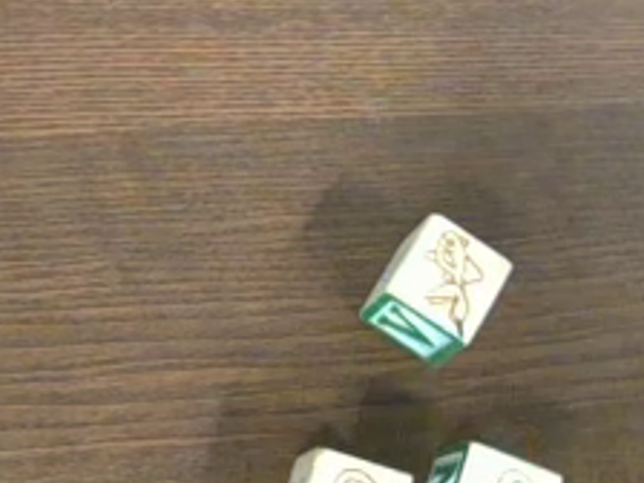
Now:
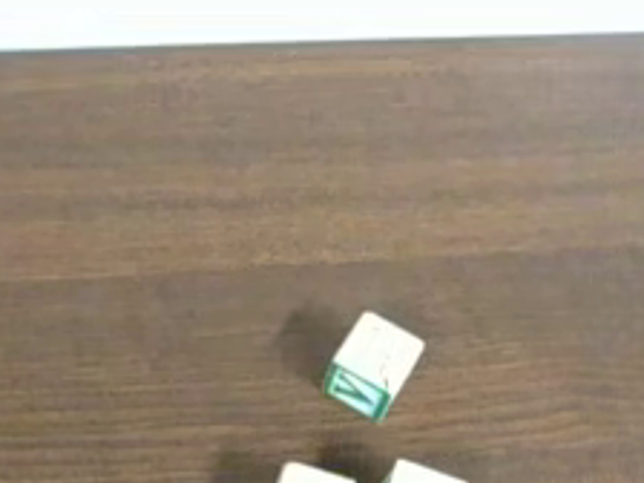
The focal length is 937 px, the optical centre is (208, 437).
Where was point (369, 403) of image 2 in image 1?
[428, 345]
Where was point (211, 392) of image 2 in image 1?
[206, 318]
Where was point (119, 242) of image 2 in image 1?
[70, 78]
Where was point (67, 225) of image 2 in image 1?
out of view
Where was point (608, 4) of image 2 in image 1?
out of view
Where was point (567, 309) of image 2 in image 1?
out of view
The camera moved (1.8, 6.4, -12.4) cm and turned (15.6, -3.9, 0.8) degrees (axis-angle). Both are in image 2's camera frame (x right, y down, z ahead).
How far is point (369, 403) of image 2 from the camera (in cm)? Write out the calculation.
Same point in image 1: (428, 345)
Lens distortion: small
Corrected for the turn = (428, 345) rotated by (-15.6, 3.9, -0.8) degrees = (500, 599)
Disparity in y = 599 - 403 = 196 px
Pixels from centre = 599 - 437 = 162 px
Depth = (focal length * move down - pixels from centre * move ahead) / disparity = (937 * 6.4 - 162 * (-12.4)) / 196 = (5996.8 - (-2008.8)) / 196 = 8005.6 / 196 = 40.8 cm
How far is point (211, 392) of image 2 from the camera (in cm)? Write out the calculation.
Same point in image 1: (206, 318)
Lens distortion: small
Corrected for the turn = (206, 318) rotated by (-15.6, 3.9, -0.8) degrees = (270, 574)
Disparity in y = 574 - 392 = 182 px
Pixels from centre = 574 - 437 = 137 px
Depth = (focal length * move down - pixels from centre * move ahead) / disparity = (937 * 6.4 - 137 * (-12.4)) / 182 = (5996.8 - (-1698.8)) / 182 = 7695.6 / 182 = 42.3 cm
